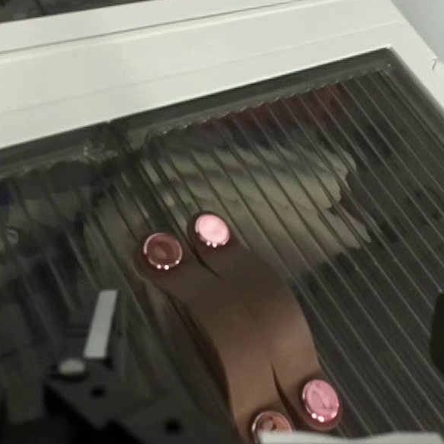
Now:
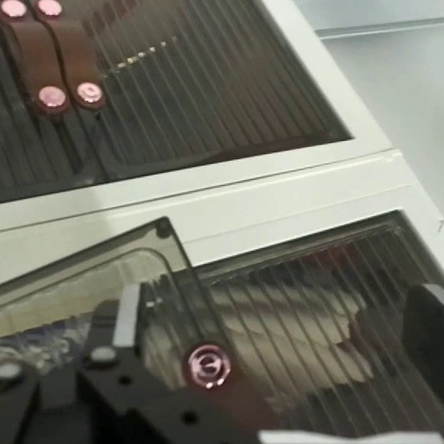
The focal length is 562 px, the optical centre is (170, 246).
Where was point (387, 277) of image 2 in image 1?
[381, 121]
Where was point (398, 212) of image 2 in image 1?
[387, 50]
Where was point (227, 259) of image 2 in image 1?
[197, 99]
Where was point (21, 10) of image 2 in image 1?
out of view
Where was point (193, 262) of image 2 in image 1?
[158, 104]
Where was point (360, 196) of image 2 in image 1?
[342, 34]
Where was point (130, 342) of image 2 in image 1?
on the gripper
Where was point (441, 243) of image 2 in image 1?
[436, 80]
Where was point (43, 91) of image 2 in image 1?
out of view
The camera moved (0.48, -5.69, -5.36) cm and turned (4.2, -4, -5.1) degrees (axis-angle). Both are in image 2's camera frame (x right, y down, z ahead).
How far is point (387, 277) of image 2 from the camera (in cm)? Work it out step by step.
In image 1: (381, 121)
Lens distortion: small
Corrected for the turn = (381, 121) rotated by (-4.2, 4, 5.1) degrees = (433, 182)
Shift in y = 182 - 277 = -95 px
Pixels from centre = 182 - 246 = -64 px
Depth = (focal length * move down - pixels from centre * move ahead) / shift = (562 * (-5.69) - (-64) * (-5.36)) / (-95) = (-3197.78 - 343.04) / (-95) = -3540.82 / (-95) = 37.3 cm
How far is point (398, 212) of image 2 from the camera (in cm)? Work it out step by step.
In image 1: (387, 50)
Lens distortion: small
Corrected for the turn = (387, 50) rotated by (-4.2, 4, 5.1) degrees = (443, 112)
Shift in y = 112 - 212 = -100 px
Pixels from centre = 112 - 246 = -134 px
Depth = (focal length * move down - pixels from centre * move ahead) / shift = (562 * (-5.69) - (-134) * (-5.36)) / (-100) = (-3197.78 - 718.24) / (-100) = -3916.02 / (-100) = 39.2 cm
